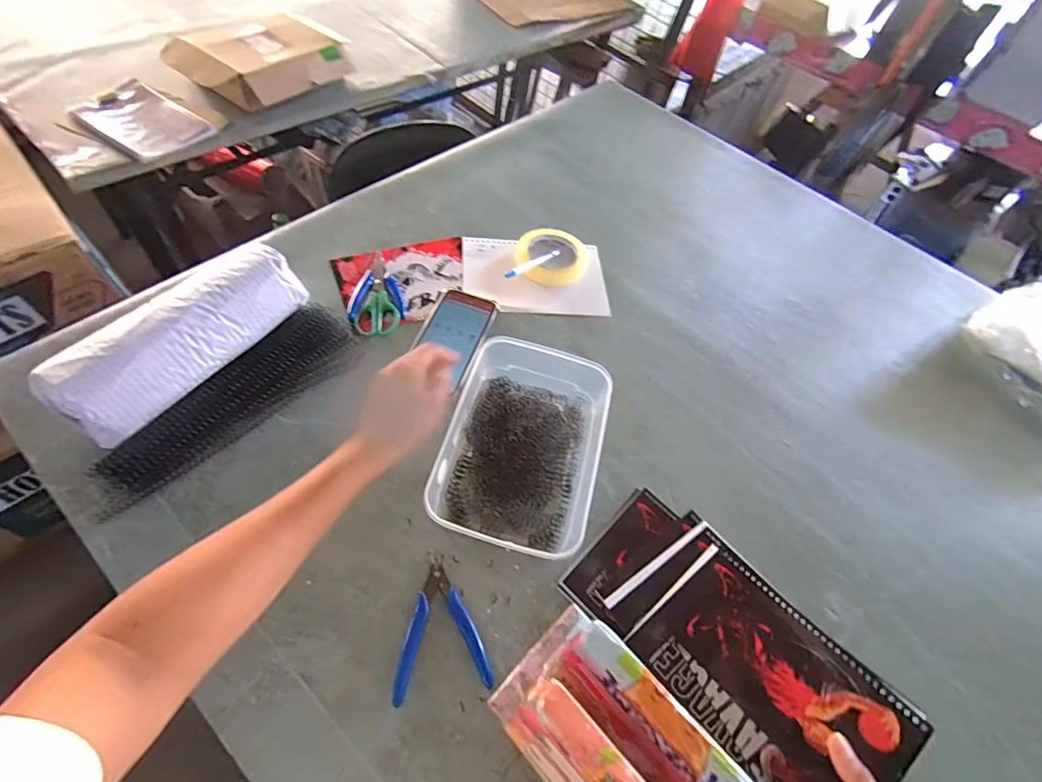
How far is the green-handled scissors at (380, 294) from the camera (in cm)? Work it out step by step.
Edges: (380, 256), (359, 334)
True size parallel to the image plane ≈ 11.1 cm
Size in the image = √((380 − 359)² + (334 − 256)²) = 81 px
Focal length ≈ 480 px
Depth = focal length × true size ÷ size in the image = 480 × 11.1 ÷ 81 = 65.8 cm
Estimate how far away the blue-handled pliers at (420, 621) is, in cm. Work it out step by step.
Edges: (438, 560), (394, 707)
True size parallel to the image plane ≈ 14.1 cm
Size in the image = √((438 − 394)² + (707 − 560)²) = 153 px
Depth = focal length × true size ÷ size in the image = 480 × 14.1 ÷ 153 = 44.2 cm
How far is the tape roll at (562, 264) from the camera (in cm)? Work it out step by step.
Edges: (513, 258), (587, 258)
True size parallel to the image plane ≈ 11.6 cm
Size in the image = 587 − 513 = 74 px
Depth = focal length × true size ÷ size in the image = 480 × 11.6 ÷ 74 = 75.2 cm
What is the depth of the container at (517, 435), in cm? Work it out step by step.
Edges: (556, 349), (496, 546)
True size parallel to the image plane ≈ 22.7 cm
Size in the image = √((556 − 496)² + (546 − 349)²) = 206 px
Depth = focal length × true size ÷ size in the image = 480 × 22.7 ÷ 206 = 52.9 cm
